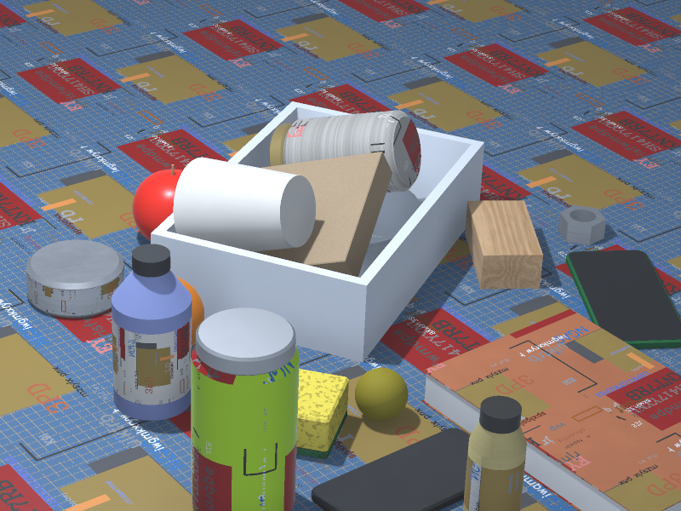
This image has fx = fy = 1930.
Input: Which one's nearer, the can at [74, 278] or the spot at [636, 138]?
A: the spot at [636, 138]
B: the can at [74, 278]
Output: B: the can at [74, 278]
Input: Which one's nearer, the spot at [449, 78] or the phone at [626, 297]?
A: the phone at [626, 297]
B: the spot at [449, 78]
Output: A: the phone at [626, 297]
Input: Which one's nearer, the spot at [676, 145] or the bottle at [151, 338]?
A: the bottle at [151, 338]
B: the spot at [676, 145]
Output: A: the bottle at [151, 338]
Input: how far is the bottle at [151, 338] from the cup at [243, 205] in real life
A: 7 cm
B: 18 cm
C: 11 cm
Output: B: 18 cm
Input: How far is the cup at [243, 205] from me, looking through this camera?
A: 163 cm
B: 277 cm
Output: A: 163 cm
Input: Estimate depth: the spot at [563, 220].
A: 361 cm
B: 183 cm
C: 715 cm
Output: B: 183 cm
